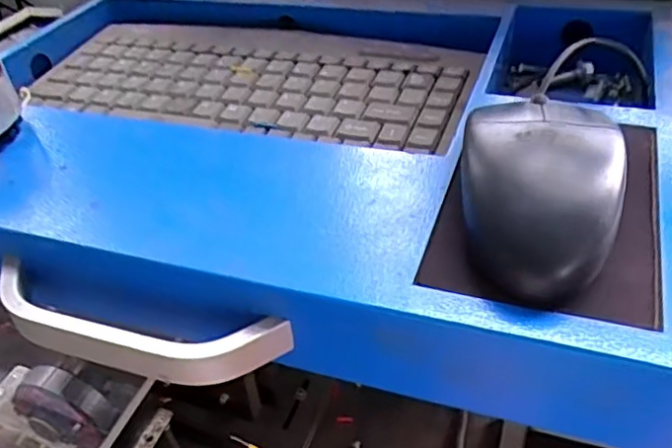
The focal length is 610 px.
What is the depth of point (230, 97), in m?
0.388
